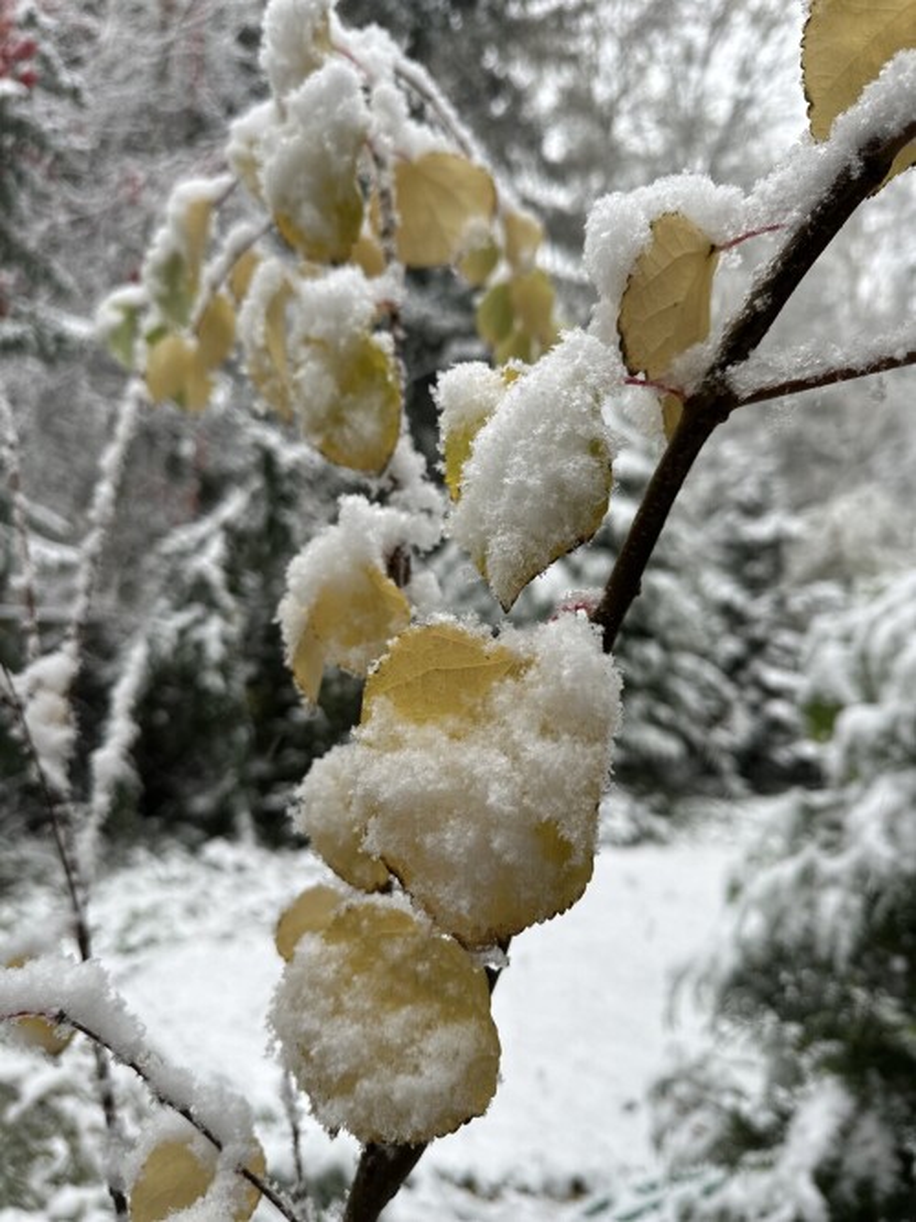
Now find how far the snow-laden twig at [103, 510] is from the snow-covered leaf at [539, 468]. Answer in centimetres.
49.7 cm
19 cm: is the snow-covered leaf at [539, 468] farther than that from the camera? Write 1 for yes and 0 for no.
1
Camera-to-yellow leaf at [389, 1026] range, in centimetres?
35.9 cm
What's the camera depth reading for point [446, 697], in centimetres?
36.3 cm
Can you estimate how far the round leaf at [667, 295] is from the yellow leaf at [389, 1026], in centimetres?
18.5 cm
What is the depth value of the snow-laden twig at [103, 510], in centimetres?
80.9 cm
